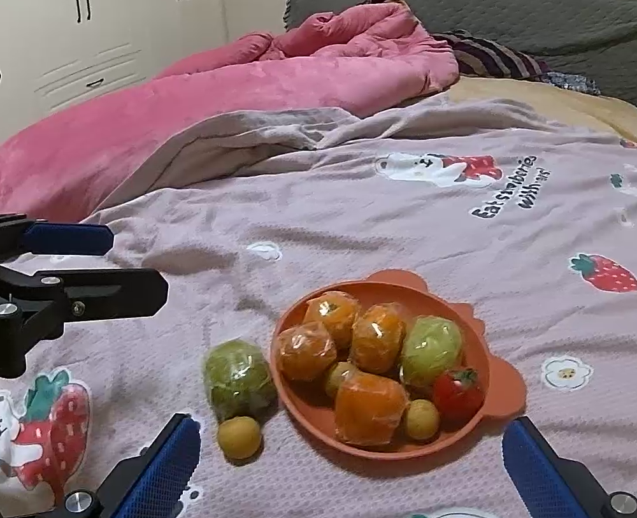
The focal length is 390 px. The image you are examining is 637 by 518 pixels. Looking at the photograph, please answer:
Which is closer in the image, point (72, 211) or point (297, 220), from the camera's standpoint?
point (297, 220)

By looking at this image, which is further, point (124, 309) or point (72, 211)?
point (72, 211)

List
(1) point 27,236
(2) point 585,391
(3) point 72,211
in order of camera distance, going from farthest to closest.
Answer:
(3) point 72,211, (2) point 585,391, (1) point 27,236

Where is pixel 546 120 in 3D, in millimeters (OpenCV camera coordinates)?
(472, -313, 695)

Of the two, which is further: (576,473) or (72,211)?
(72,211)

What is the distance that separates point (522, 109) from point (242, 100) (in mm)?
543

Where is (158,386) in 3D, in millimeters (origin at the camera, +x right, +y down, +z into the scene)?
(-112, 84, 243)

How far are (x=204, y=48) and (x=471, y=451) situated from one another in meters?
3.058

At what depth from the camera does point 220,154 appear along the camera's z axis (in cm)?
50.7

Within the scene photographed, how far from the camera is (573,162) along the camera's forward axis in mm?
530

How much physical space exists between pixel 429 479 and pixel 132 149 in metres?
0.506

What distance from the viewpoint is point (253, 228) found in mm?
370

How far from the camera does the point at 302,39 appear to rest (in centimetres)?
135.7

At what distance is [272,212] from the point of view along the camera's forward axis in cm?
40.2

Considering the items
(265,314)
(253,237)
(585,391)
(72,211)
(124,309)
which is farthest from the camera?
(72,211)

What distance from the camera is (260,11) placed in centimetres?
237.7

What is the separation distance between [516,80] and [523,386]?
1.561 metres

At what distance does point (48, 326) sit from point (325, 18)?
5.039ft

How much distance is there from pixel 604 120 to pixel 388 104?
2.109ft

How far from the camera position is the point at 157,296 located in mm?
143

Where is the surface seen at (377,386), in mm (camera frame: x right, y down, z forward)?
(31, 67, 197)

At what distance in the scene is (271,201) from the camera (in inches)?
16.61

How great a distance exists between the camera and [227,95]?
0.578m
